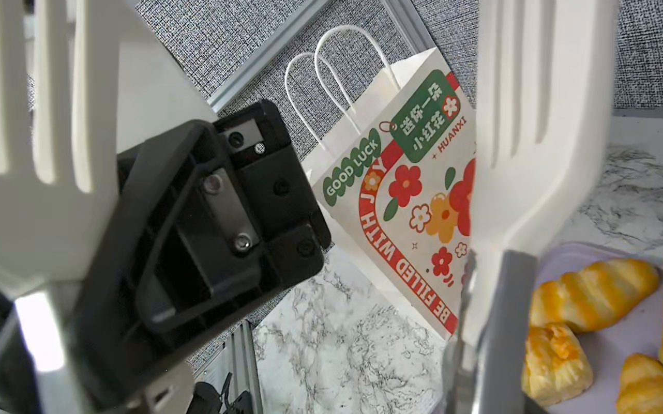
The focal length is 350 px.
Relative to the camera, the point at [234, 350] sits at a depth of 79 centimetres.
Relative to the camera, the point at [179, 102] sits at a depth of 14 centimetres.
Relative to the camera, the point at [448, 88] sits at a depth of 39 centimetres.
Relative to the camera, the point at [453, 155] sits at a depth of 41 centimetres.
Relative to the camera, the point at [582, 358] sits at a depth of 30 centimetres.
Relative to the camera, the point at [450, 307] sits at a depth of 45 centimetres.
